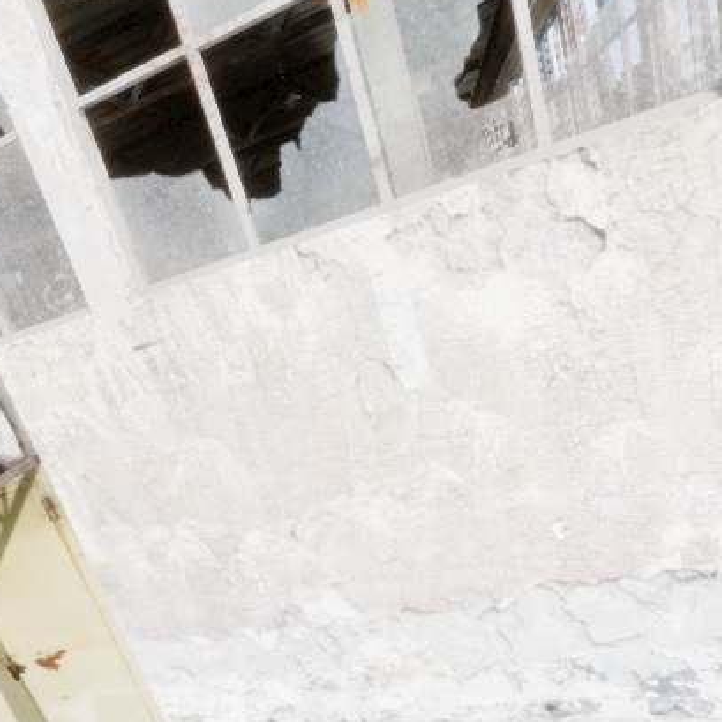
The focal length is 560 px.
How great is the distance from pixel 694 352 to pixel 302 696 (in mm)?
3979

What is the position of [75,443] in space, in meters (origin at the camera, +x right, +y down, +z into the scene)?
(-2.35, 0.68, 4.31)

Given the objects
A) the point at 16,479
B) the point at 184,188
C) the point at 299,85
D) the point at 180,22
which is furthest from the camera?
the point at 184,188

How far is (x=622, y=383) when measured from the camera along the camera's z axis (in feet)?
12.1

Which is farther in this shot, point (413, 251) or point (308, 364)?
point (308, 364)

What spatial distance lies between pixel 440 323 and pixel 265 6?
214cm

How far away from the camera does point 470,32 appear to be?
1971cm

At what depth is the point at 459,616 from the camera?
13.9 ft

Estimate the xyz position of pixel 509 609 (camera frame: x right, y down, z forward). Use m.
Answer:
(1.08, 1.86, 4.17)

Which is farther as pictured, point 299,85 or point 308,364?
point 299,85

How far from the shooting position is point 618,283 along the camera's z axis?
140 inches

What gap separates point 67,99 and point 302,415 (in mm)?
2665

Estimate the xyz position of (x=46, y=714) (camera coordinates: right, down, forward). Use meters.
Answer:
(-3.32, 3.74, 5.19)

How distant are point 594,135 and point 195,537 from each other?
12.6ft

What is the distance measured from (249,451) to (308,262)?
4.73 feet

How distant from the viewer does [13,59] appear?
11.9 feet

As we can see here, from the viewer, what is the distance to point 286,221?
23611 mm

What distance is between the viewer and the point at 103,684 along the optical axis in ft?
16.2

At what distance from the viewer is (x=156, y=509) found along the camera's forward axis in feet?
14.3

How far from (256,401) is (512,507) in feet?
6.32

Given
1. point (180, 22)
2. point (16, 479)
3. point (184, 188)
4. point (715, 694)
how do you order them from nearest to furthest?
1. point (180, 22)
2. point (715, 694)
3. point (16, 479)
4. point (184, 188)

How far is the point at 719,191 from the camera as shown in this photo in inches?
133
